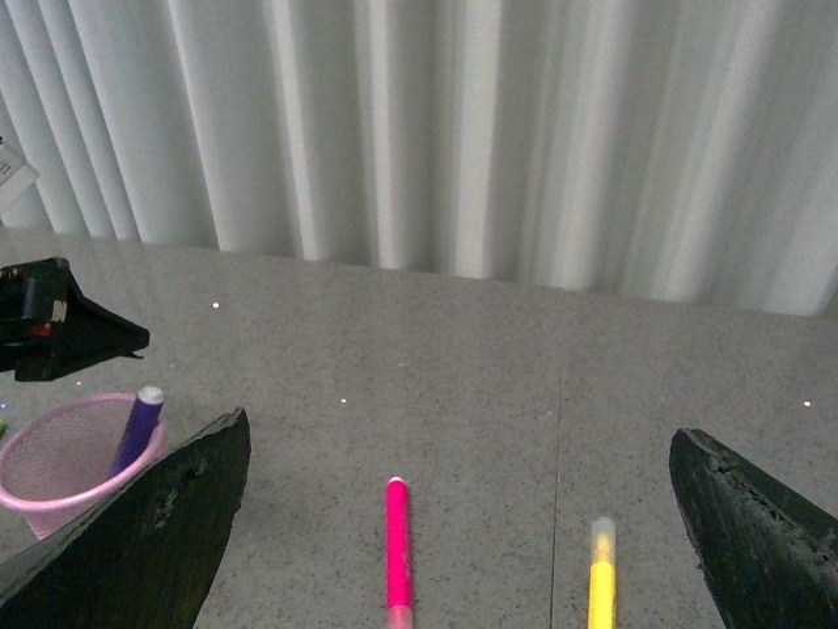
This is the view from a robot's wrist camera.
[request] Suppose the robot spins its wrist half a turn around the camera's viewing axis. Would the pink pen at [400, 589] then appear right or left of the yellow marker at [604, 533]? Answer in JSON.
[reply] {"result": "right"}
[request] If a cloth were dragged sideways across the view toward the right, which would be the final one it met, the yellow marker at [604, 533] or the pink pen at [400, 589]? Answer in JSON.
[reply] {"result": "the yellow marker"}
